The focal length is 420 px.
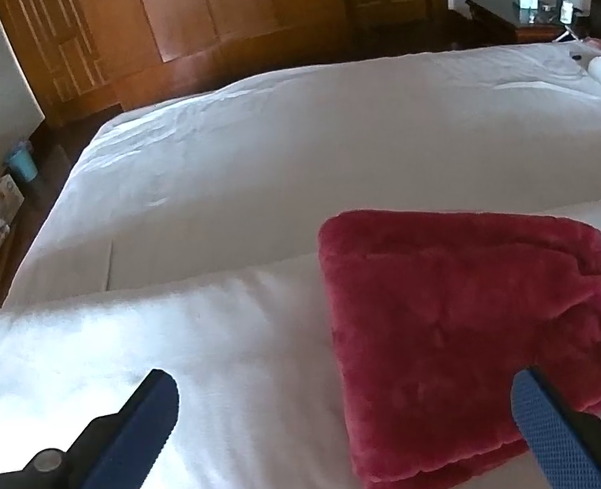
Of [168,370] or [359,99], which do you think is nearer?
[168,370]

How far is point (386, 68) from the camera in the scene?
1269 mm

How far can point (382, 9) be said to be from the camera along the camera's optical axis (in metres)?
2.95

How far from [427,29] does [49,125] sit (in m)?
3.23

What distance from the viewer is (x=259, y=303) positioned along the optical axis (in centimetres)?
49.9

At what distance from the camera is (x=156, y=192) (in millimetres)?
997

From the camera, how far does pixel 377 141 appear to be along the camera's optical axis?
975 millimetres

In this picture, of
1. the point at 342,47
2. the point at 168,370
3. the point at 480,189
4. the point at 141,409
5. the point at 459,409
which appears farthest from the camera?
the point at 342,47

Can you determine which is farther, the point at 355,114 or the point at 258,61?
the point at 258,61

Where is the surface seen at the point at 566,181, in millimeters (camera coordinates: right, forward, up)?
(575, 773, 144)

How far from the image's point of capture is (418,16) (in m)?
2.98

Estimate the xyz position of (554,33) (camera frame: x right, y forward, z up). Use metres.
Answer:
(1.051, 1.374, 0.920)

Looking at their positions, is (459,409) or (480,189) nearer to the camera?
(459,409)

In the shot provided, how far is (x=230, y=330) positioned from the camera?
0.48 metres

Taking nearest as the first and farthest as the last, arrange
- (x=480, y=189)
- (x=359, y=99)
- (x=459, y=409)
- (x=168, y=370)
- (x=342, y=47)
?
(x=459, y=409), (x=168, y=370), (x=480, y=189), (x=359, y=99), (x=342, y=47)

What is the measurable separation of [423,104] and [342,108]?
0.22 metres

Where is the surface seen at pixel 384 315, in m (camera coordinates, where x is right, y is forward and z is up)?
(0.080, 0.391, -0.069)

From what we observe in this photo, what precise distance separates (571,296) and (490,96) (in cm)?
87.5

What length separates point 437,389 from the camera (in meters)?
0.34

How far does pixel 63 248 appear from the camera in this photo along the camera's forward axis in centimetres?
92.3

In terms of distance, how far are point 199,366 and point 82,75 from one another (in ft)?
10.76

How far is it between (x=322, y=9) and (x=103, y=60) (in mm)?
1481

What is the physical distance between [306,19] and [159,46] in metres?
0.95
